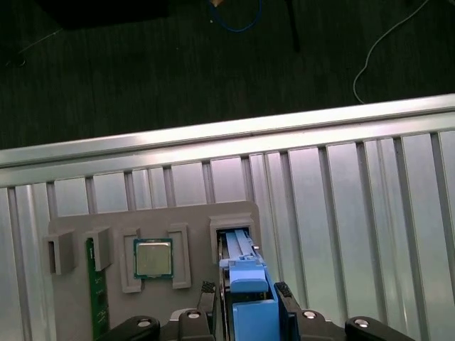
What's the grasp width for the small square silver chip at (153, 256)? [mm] 36 mm wide.
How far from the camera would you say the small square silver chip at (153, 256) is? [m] The camera is 0.26 m from the small square silver chip at (153, 256).
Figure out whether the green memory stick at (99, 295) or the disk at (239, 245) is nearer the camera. The disk.
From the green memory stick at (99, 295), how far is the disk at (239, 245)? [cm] approx 15 cm
